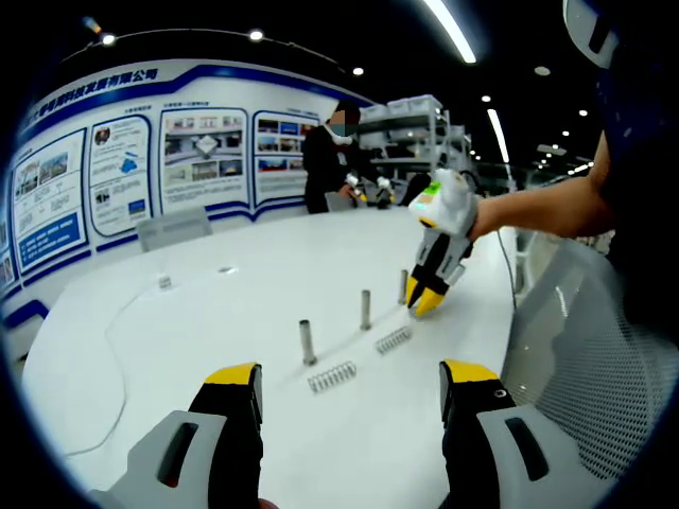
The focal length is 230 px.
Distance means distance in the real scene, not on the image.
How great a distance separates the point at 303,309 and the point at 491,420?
1.079ft

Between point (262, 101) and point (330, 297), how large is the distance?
2.601m

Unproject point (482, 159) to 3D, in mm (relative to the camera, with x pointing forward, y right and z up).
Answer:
(3555, 2720, 2019)

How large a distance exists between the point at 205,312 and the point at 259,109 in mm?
2529

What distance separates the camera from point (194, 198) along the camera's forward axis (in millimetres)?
1794

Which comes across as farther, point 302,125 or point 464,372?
point 302,125

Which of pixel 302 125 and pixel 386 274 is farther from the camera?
pixel 302 125

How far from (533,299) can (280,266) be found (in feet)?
1.861

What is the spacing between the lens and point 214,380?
77 mm

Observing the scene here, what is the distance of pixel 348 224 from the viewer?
1.094 metres

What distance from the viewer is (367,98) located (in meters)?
3.072

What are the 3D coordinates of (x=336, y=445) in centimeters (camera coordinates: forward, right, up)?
(14.0, -0.8, -15.5)

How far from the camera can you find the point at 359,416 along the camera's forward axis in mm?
171

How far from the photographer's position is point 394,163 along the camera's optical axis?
2.362 m

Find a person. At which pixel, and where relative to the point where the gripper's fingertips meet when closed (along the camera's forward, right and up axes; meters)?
(325, 163), offset (1.273, -0.141, 0.701)

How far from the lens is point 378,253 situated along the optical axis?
0.635m

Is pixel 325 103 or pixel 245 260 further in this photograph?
pixel 325 103

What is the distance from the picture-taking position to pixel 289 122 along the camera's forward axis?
7.535 feet
